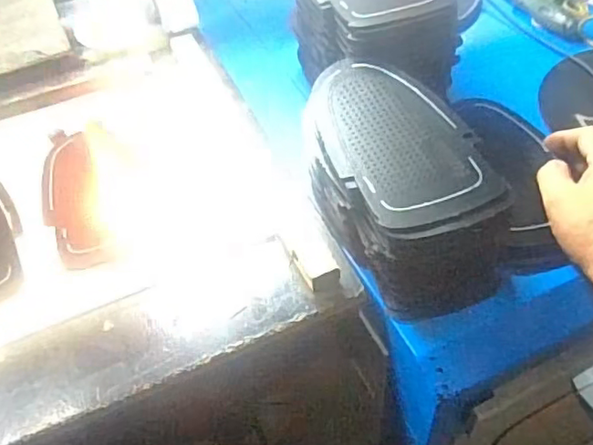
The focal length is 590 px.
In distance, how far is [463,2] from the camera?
0.68 metres

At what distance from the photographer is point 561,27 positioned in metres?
0.62

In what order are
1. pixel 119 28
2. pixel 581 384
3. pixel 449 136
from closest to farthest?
pixel 581 384 < pixel 449 136 < pixel 119 28

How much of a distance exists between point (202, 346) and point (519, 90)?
0.40 meters

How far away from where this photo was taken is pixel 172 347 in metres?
0.41

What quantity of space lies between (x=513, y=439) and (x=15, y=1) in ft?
3.24

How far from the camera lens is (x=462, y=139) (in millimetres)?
419

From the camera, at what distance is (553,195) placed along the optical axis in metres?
0.45

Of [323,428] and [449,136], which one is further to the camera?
[323,428]

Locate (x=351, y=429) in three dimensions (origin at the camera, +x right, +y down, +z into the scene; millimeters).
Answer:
(59, 222, 633)

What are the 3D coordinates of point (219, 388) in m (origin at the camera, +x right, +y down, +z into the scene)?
(-0.083, 0.179, 0.634)

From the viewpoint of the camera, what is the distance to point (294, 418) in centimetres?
64.0

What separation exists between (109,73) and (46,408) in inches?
13.91

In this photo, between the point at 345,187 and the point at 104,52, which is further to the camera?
the point at 104,52

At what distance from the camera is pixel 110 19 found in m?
0.60

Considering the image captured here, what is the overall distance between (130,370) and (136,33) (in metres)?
0.37

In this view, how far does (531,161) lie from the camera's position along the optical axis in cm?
51.9

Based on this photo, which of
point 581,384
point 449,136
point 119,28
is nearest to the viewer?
point 581,384

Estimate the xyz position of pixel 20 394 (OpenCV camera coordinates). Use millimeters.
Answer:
(-184, 114, 393)

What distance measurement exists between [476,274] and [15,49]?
48.4cm

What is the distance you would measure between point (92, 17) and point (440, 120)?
38.2cm

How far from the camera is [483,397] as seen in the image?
0.45 metres

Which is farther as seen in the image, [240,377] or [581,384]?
[240,377]
